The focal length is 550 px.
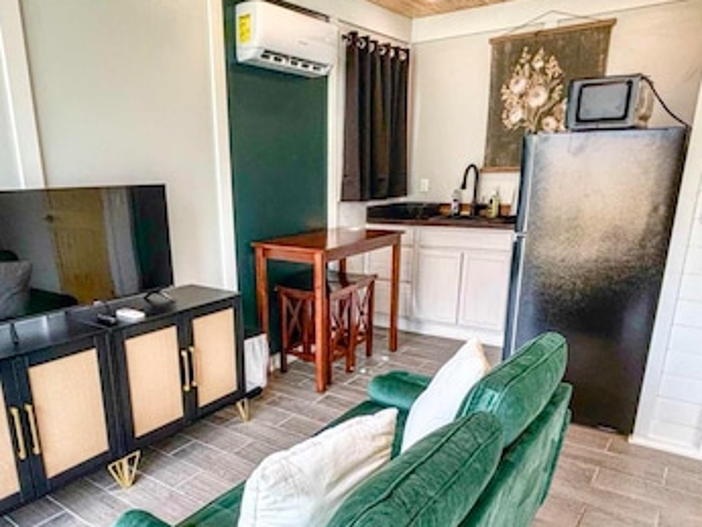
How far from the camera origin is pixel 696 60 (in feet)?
13.2

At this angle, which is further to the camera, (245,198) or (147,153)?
(245,198)

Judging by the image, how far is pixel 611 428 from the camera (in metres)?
2.93

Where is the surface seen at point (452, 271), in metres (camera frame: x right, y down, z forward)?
(0.76, 0.10, 4.40)

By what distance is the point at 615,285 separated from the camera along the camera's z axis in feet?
9.22

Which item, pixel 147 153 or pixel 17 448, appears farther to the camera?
pixel 147 153

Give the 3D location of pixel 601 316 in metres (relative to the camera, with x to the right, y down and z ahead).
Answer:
(1.22, 0.29, 2.86)

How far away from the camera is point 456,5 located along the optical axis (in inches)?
175

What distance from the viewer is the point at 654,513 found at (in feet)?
7.33

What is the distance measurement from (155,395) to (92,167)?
110 cm

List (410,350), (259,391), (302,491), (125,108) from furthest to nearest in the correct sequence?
(410,350)
(259,391)
(125,108)
(302,491)

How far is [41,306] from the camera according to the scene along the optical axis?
209cm

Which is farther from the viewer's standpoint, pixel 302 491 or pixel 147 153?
pixel 147 153

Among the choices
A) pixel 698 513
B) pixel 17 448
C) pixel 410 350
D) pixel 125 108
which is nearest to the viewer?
pixel 17 448

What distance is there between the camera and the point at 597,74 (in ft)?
14.1

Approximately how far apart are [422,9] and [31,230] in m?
3.53

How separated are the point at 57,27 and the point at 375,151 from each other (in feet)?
8.33

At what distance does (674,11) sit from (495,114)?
1217mm

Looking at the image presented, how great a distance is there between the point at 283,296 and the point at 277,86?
4.32 ft

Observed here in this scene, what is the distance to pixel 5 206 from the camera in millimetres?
1957

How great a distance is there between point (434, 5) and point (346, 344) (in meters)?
2.62

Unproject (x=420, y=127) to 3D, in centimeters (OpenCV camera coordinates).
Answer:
(56, -113, 500)

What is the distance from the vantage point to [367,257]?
4.68 meters
